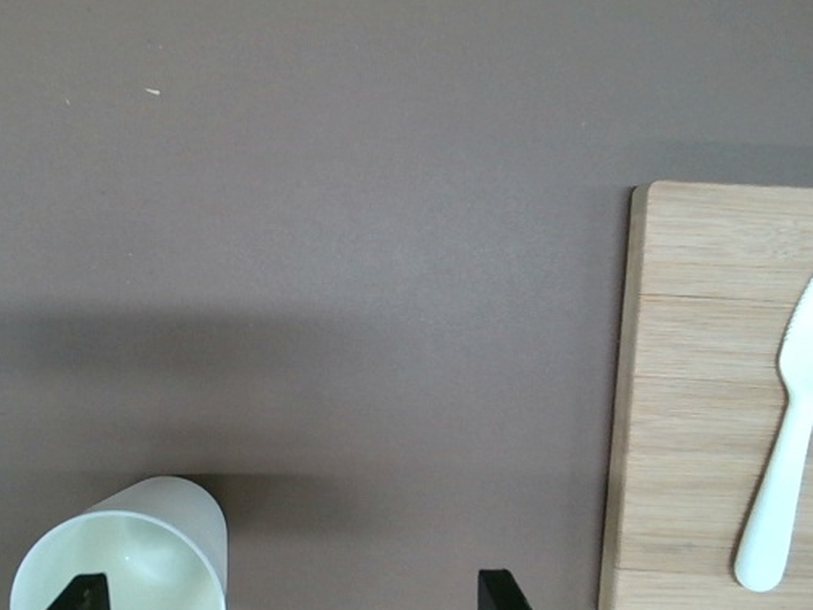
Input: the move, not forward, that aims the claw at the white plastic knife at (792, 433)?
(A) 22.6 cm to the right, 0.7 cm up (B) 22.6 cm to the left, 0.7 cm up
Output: A
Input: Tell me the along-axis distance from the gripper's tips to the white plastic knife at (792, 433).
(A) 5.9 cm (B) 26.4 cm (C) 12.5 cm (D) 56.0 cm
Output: C
